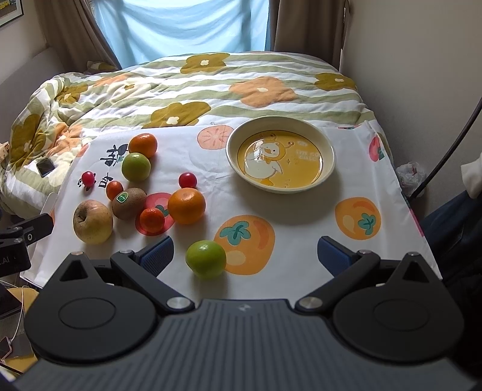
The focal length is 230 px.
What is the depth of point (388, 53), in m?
0.804
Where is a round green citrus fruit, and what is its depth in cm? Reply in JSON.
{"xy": [205, 259], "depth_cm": 26.9}
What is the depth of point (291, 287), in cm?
28.2
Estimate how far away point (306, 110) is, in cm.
85.8
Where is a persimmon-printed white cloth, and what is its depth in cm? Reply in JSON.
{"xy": [289, 235], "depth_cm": 33.3}
